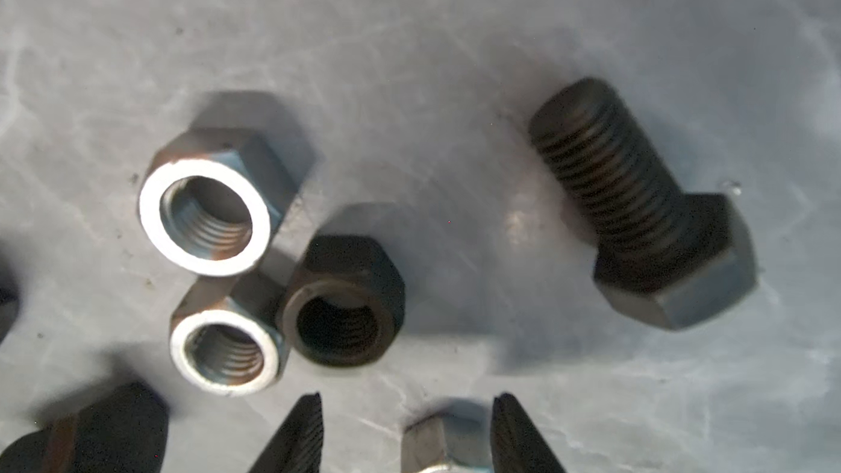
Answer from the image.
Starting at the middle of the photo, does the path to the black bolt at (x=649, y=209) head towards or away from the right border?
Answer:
Towards
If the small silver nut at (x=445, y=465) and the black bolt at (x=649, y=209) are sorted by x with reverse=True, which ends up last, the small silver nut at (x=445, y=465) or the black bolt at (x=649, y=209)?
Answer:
The small silver nut
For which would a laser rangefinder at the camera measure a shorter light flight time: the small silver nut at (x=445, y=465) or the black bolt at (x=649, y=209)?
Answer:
The black bolt
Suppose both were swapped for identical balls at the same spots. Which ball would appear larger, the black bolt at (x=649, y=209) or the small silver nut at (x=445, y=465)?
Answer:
The black bolt
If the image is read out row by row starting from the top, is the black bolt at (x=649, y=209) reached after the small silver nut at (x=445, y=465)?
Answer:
No
